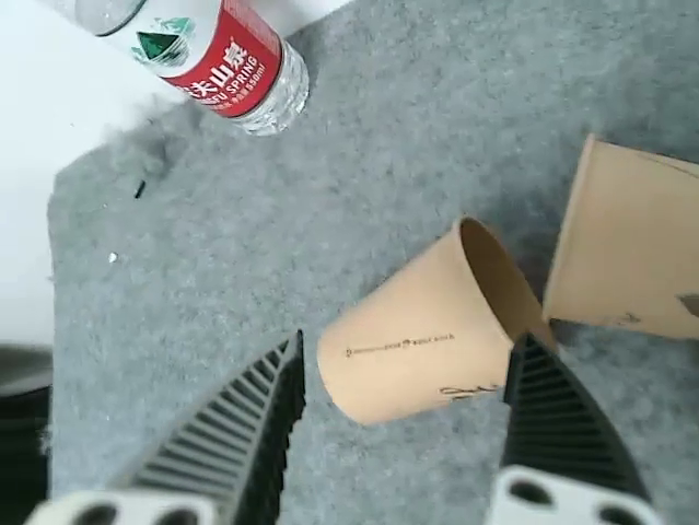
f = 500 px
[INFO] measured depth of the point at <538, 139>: 9.1 in.
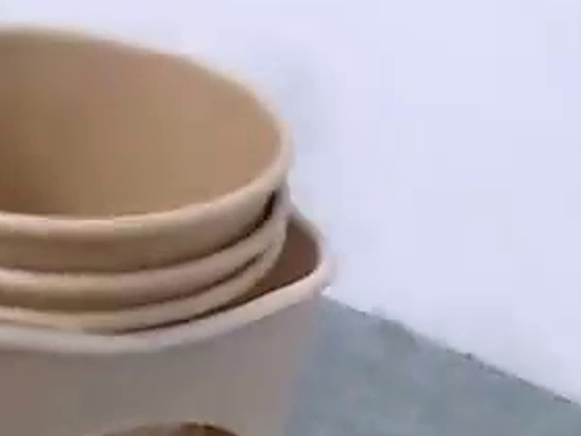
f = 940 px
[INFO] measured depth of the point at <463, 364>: 18.2 in.
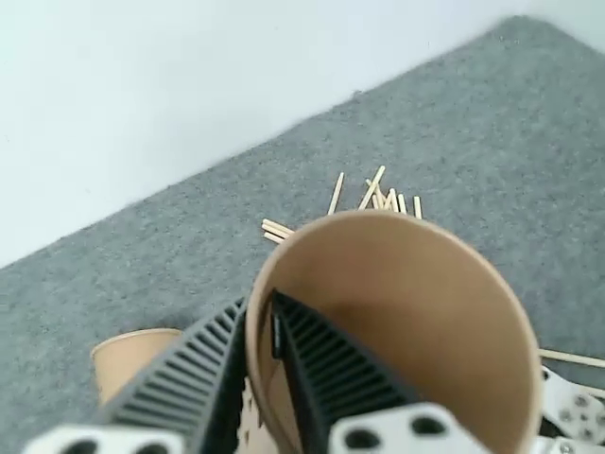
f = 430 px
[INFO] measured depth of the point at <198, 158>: 15.1 in.
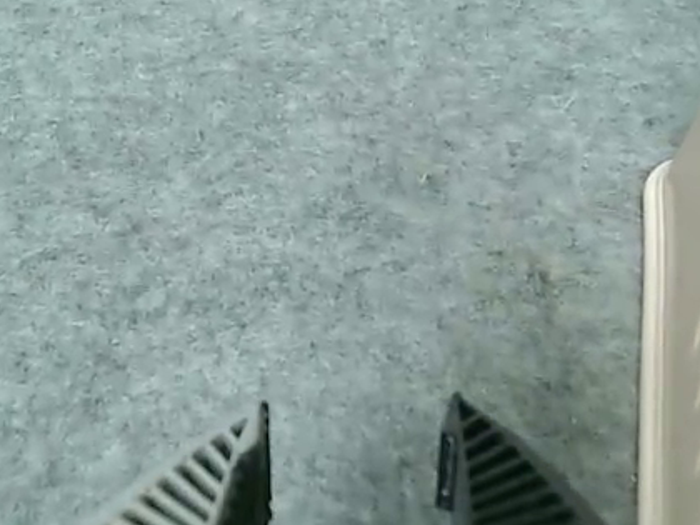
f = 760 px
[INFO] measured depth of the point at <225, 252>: 7.7 in.
